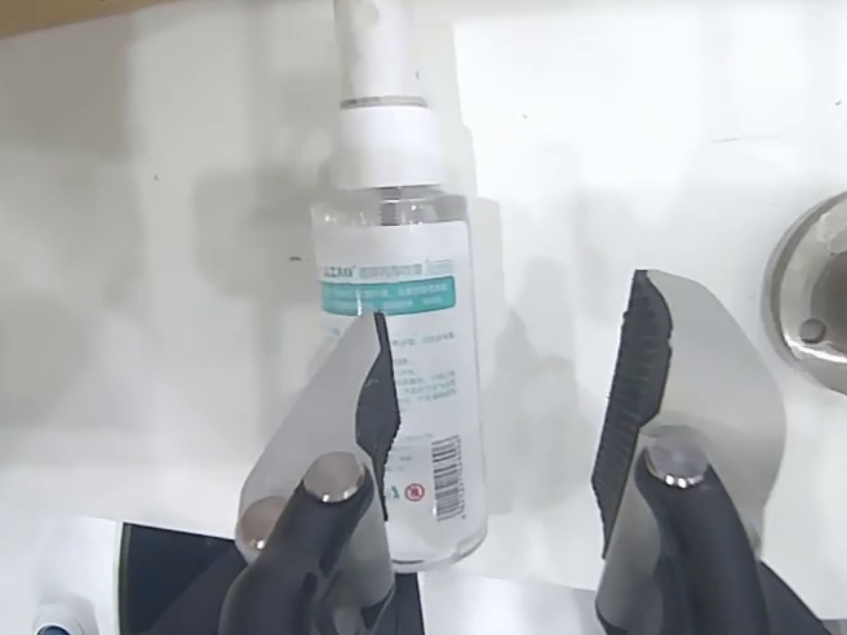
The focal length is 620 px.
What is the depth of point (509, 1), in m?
0.159
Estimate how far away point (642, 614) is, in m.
0.084
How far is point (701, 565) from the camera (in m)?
0.074
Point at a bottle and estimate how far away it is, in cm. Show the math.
Location: (393, 235)
Edges: (320, 284), (472, 269)
Size in pixels = sqrt((472 - 320)^2 + (284 - 269)^2) = 153 px
Real size: about 3.6 cm
Distance = focal length * real size / size in pixels = 620 * 3.6 / 153 = 14.6 cm
